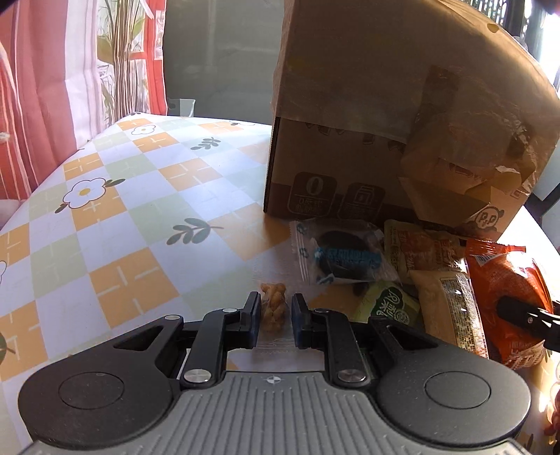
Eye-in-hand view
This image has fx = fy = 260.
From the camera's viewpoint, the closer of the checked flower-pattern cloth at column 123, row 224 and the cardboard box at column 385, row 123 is the cardboard box.
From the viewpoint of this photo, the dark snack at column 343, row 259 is 0.19 m away.
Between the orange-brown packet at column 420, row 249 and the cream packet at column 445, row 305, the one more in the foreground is the cream packet.
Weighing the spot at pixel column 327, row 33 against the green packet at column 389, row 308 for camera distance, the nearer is the spot at pixel column 327, row 33.
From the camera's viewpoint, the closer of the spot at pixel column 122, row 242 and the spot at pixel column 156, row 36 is the spot at pixel column 122, row 242.
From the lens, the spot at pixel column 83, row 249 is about 0.18 m away.
